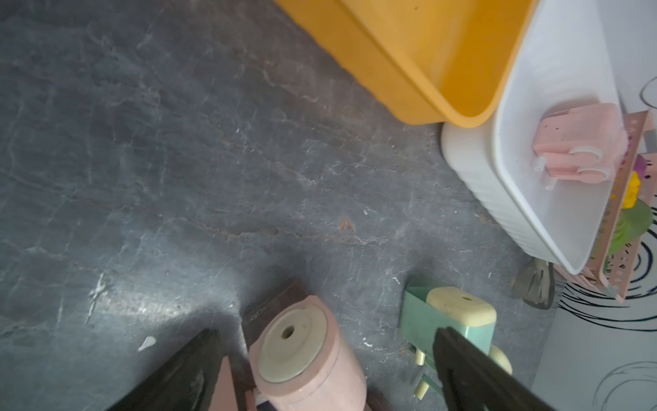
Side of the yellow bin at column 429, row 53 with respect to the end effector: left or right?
Right.
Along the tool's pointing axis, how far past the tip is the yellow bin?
8.9 inches.
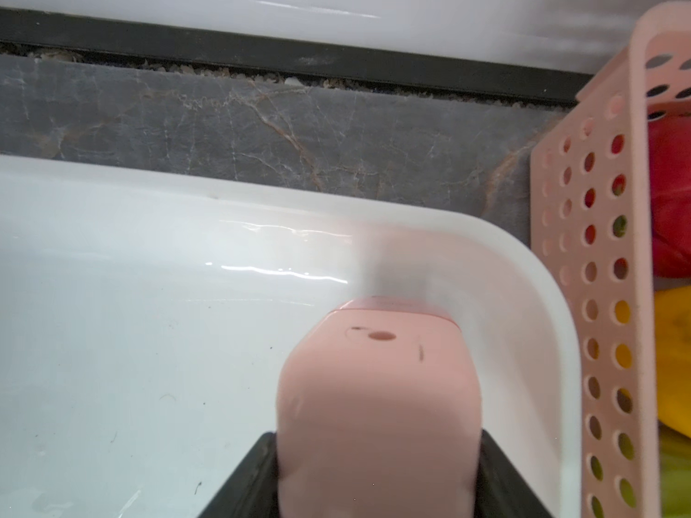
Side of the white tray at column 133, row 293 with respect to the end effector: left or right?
Left.
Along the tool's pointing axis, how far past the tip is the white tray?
3.3 inches.
